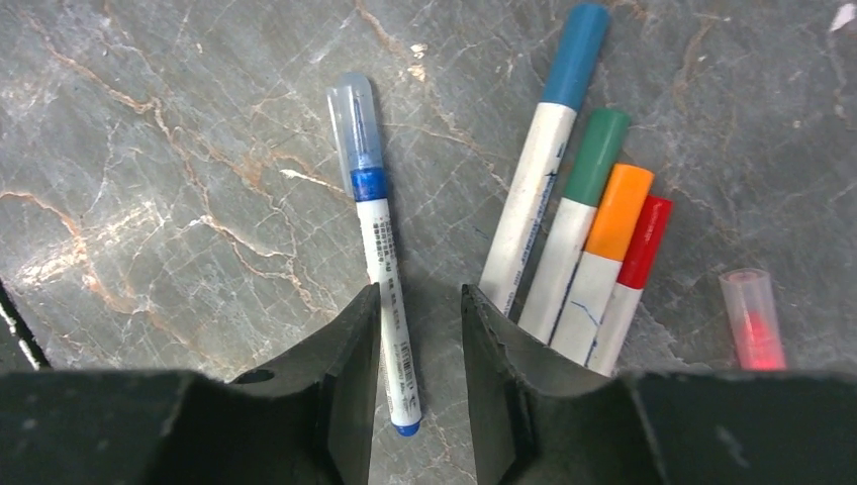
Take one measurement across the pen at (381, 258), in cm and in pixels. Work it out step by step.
Real size ~ 13.6 cm
Endpoints: (345, 74), (415, 431)
Size in pixels = sqrt((415 - 345)**2 + (431 - 74)**2) = 364 px
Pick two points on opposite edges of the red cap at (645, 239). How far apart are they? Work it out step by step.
Real size ~ 3.0 cm
Endpoints: (629, 287), (660, 198)
Size in pixels = sqrt((660 - 629)**2 + (287 - 198)**2) = 94 px
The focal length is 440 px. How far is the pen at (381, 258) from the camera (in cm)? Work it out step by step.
Depth = focal length * real size / size in pixels = 440 * 13.6 / 364 = 16.4 cm
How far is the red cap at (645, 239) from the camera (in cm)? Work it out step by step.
Depth = focal length * real size / size in pixels = 440 * 3.0 / 94 = 14.0 cm
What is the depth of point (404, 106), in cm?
15.3
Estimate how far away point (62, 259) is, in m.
0.188
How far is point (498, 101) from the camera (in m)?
0.148
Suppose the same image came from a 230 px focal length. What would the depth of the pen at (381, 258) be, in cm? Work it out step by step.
Depth = focal length * real size / size in pixels = 230 * 13.6 / 364 = 8.6 cm
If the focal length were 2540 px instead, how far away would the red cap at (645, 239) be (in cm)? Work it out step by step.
Depth = focal length * real size / size in pixels = 2540 * 3.0 / 94 = 81.1 cm
